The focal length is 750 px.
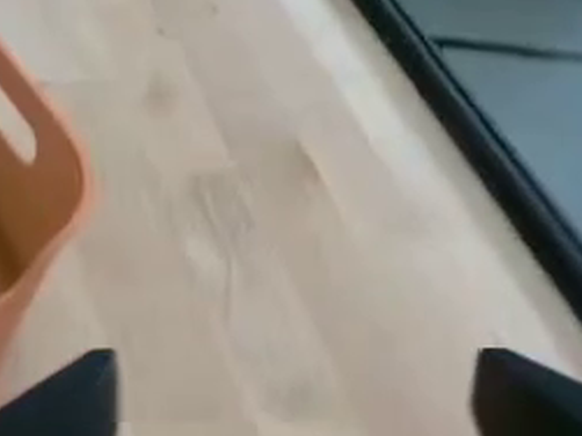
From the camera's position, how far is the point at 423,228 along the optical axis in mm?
403

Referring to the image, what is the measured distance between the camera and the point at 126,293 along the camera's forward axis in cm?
29.8

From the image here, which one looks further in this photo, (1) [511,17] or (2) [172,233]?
(1) [511,17]

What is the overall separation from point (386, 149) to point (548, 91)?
2315mm

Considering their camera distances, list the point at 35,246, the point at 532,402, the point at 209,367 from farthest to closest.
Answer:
the point at 209,367
the point at 35,246
the point at 532,402

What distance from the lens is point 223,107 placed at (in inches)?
16.03

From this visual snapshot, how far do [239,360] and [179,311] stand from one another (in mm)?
32

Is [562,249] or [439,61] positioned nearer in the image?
[562,249]

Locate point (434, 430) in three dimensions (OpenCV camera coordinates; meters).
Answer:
(0.059, 0.088, 0.312)

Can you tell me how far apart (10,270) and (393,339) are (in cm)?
16.9

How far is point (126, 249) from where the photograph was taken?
31.3 cm

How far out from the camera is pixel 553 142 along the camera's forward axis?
7.740 feet

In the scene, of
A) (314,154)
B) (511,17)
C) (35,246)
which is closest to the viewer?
(35,246)

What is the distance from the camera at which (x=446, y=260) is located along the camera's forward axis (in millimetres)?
391

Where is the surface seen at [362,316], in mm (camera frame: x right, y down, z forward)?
(32, 45, 341)

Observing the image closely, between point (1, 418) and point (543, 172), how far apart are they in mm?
2267

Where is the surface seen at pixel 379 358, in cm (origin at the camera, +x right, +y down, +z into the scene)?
(3.8, 6.1, 32.7)

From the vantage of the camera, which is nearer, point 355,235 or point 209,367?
point 209,367

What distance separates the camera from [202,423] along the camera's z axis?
0.272 metres

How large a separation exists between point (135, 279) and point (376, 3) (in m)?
0.315

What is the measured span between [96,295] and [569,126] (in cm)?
239.9

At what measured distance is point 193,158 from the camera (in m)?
0.369

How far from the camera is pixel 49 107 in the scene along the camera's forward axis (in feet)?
0.773
